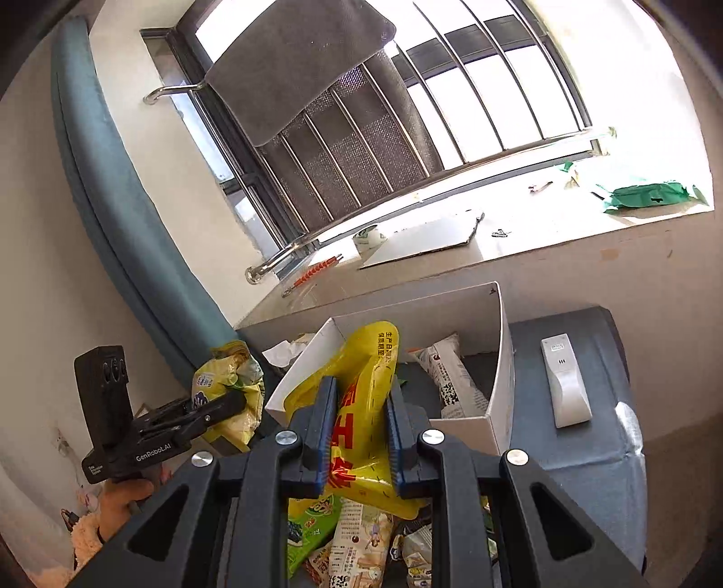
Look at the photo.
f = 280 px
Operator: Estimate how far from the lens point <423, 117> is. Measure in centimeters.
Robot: Its depth is about 65.0 centimeters.
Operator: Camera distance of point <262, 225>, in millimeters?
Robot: Somewhere near 1026 millimeters.
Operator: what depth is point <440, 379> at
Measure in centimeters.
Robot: The depth is 32.9 centimeters.
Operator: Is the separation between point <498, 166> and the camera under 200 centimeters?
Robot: yes
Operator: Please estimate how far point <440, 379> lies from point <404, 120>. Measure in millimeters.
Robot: Looks like 722 millimeters.
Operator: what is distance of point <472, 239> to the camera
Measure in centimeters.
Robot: Close to 47.1 centimeters.
